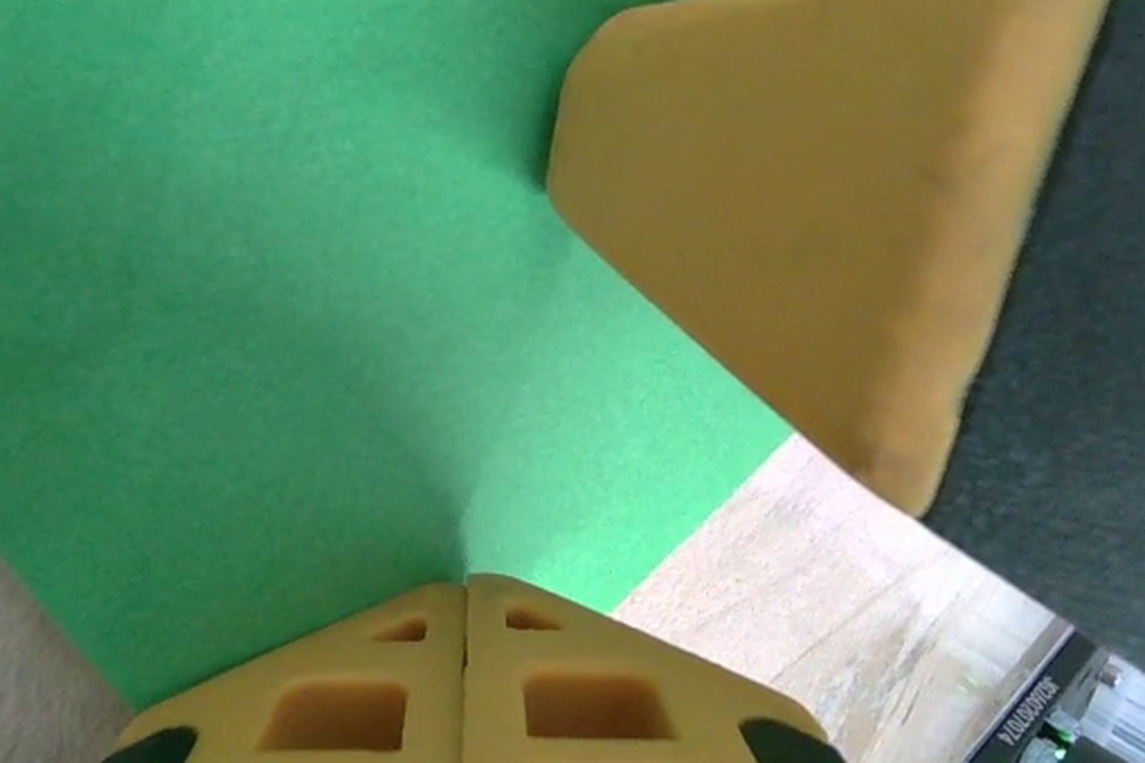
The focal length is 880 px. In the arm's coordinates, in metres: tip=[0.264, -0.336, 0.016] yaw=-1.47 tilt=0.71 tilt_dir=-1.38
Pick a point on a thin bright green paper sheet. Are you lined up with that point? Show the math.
Thin bright green paper sheet: pixel (149, 122)
Going straight down, the gripper lands at: (458, 617)
Gap right in the image ≈ -0.027 m
Gap up in the image ≈ 0.056 m
Image right, in the arm's axes = (cos(yaw), sin(yaw)) = (cos(-1.47), sin(-1.47)) = (0.101, -0.995)
Image up, in the arm's axes = (-sin(yaw), cos(yaw)) = (0.995, 0.101)
Move = gap right * image right + gap up * image up = -0.027 * (0.101, -0.995) + 0.056 * (0.995, 0.101) = (0.053, 0.033) m
New position = tip + move = (0.264, -0.336) + (0.053, 0.033) = (0.317, -0.303) m
Distance to move = sqrt(0.053^2 + 0.033^2) = 0.062 m
Lined up (within 0.02 m)? 0.062 >= 0.02, so no
